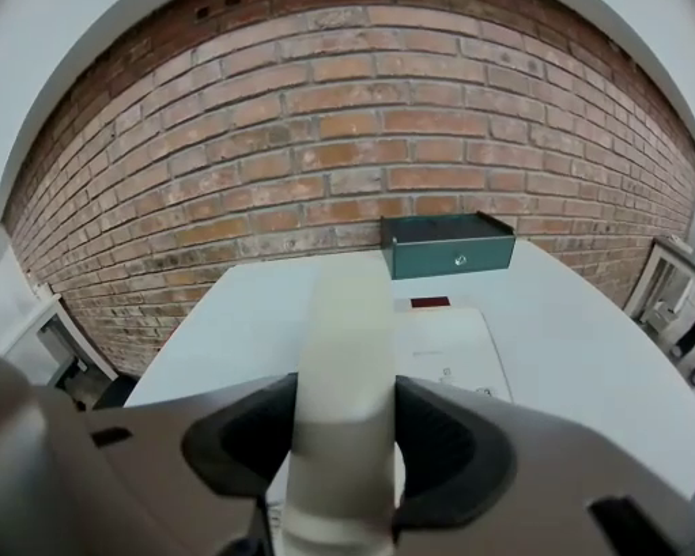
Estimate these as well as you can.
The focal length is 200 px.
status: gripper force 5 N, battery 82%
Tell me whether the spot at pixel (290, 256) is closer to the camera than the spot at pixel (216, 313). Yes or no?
No
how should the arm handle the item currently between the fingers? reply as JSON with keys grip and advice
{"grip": "gentle but firm", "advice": "keep it steady, move slowly and lower it before opening the fingers"}
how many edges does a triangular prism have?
A triangular prism has 9 edges.
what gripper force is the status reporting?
The reported gripper force is 5 N.
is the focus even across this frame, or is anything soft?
No, the gripper and the object it holds are blurry, while the wall behind is fairly sharp.
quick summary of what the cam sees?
A gripper holds a long cream object over a white table, with a green box with a drawer-like front and a pale device on the table and a brick wall behind.
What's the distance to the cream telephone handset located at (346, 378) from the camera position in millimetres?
84 millimeters
